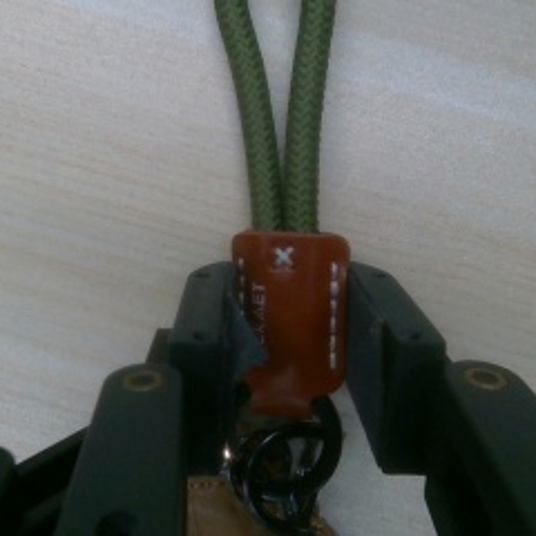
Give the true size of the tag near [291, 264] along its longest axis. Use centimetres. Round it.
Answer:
3 centimetres.
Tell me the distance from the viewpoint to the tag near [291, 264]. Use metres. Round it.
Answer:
Its depth is about 0.09 metres.
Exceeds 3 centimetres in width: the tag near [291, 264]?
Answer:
no
